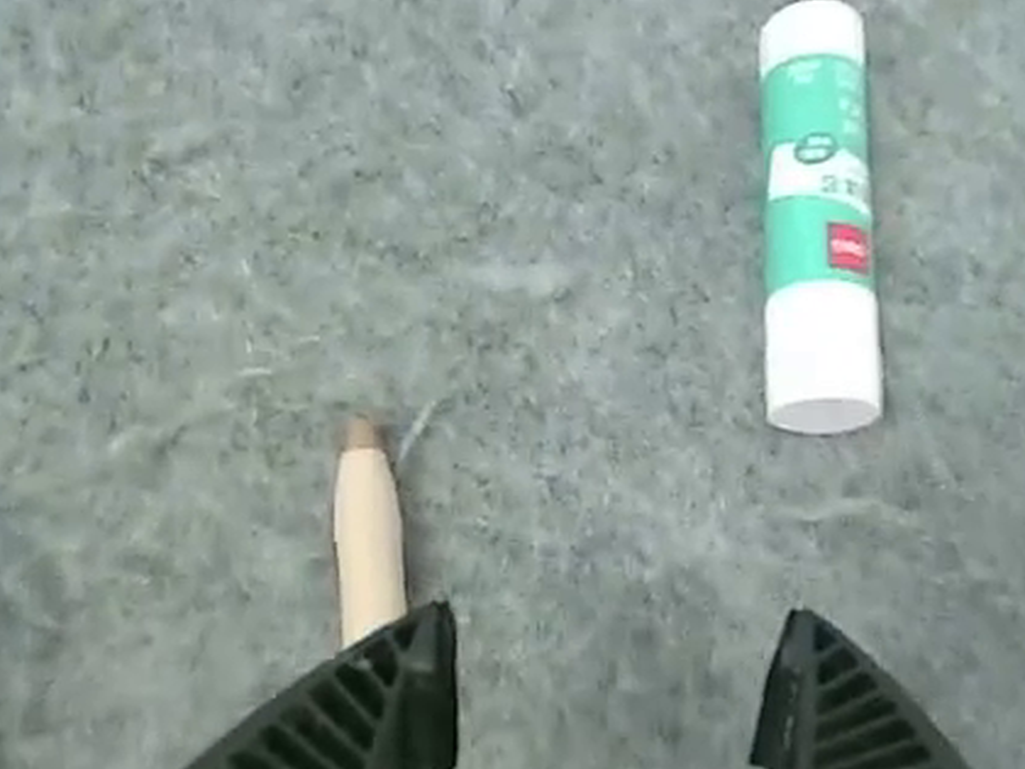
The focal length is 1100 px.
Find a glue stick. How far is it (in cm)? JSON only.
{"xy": [821, 223], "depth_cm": 20.2}
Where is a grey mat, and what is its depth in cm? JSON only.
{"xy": [42, 174], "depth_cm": 20.1}
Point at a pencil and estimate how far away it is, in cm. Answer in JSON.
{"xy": [374, 526], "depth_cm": 18.2}
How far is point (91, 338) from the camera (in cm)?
19.3
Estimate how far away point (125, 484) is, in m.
0.186
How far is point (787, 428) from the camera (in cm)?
20.4
